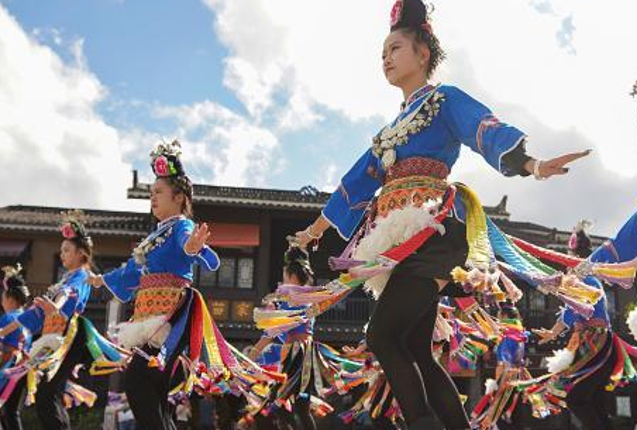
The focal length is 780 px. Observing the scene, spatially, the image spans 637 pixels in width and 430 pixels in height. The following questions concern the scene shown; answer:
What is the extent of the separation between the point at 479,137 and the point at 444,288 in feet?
2.19

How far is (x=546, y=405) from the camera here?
6.68 metres

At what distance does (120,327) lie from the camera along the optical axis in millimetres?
4769

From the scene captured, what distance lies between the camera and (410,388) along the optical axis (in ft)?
9.93

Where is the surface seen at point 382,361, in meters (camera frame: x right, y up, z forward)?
(0.26, -0.60, 3.10)

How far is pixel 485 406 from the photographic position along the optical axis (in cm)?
743

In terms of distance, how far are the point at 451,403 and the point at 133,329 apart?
230 centimetres

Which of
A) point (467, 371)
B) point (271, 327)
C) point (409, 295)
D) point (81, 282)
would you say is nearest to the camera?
point (409, 295)

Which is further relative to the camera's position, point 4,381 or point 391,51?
point 4,381

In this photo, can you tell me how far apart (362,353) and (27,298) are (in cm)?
397

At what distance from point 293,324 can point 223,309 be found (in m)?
18.4

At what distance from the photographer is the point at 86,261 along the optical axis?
6591mm

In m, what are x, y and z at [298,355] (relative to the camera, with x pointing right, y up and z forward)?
(-0.17, -1.27, 6.93)

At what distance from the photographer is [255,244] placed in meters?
22.7

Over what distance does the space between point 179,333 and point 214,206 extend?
60.7 feet

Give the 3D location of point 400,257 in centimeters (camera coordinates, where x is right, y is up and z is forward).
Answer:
(34, -17, 311)

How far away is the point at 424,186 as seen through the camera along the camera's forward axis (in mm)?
3215

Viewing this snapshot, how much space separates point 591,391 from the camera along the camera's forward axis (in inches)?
245

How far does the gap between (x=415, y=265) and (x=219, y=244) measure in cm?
1943

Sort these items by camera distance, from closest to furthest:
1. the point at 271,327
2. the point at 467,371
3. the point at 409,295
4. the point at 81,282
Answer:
the point at 409,295 → the point at 271,327 → the point at 81,282 → the point at 467,371

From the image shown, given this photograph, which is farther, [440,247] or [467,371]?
[467,371]

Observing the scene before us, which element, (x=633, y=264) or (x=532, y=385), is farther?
(x=532, y=385)

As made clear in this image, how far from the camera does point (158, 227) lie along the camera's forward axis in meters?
5.06
